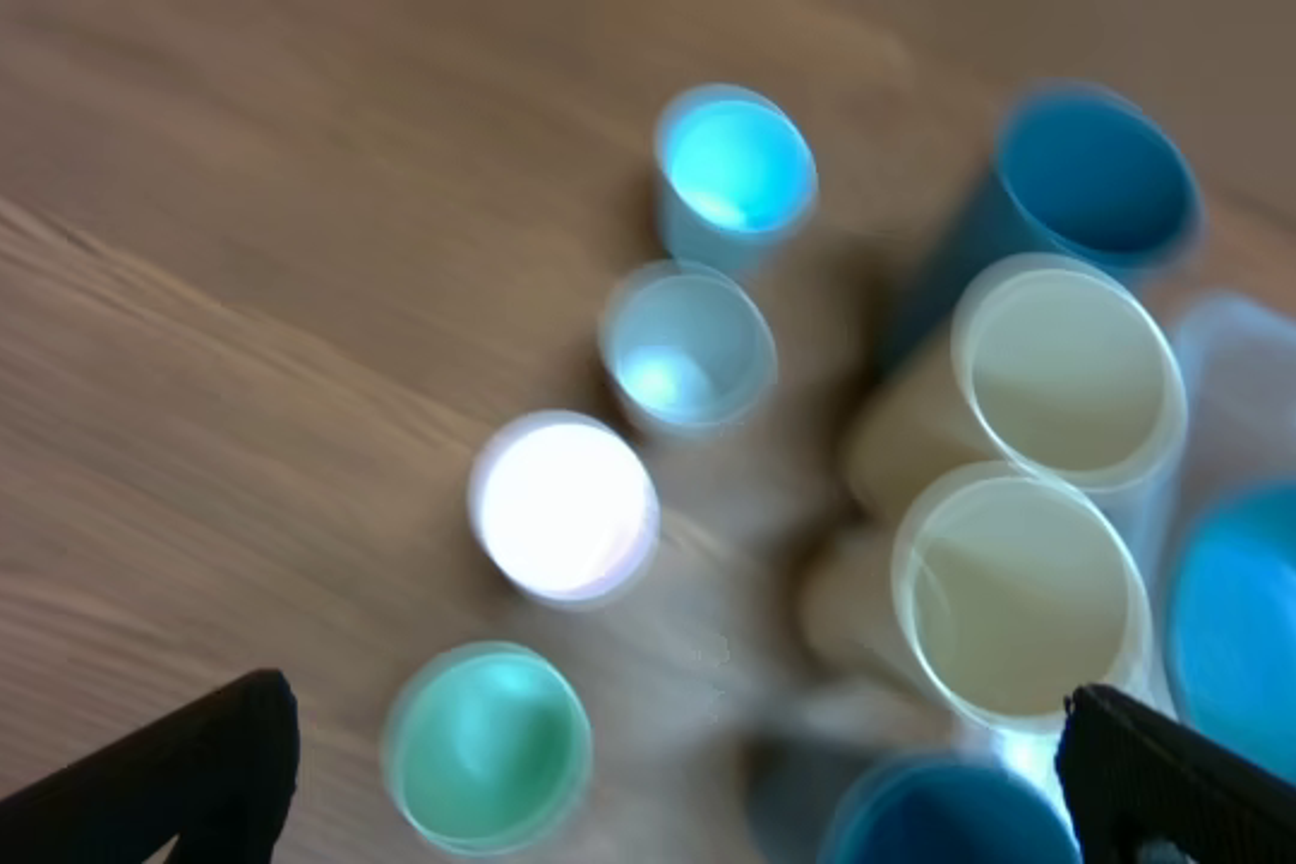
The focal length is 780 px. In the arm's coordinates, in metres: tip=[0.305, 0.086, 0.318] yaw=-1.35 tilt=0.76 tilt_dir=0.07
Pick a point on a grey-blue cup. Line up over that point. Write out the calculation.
Grey-blue cup: at (1083, 193)
Where the gripper would land: (591, 680)
Gap right in the picture ≈ 0.218 m
Gap up in the picture ≈ 0.224 m
Picture right, in the arm's axes = (cos(yaw), sin(yaw)) = (cos(-1.35), sin(-1.35)) = (0.219, -0.976)
Picture up, in the arm's axes = (-sin(yaw), cos(yaw)) = (0.976, 0.219)
Move = gap right · picture right + gap up · picture up = 0.218 · (0.219, -0.976) + 0.224 · (0.976, 0.219) = (0.266, -0.164) m
New position = tip + move = (0.305, 0.086) + (0.266, -0.164) = (0.571, -0.078) m
Distance to move = √(0.266² + (-0.164)²) = 0.312 m
Lined up already (within 0.02 m)? 0.312 ≥ 0.02, so no
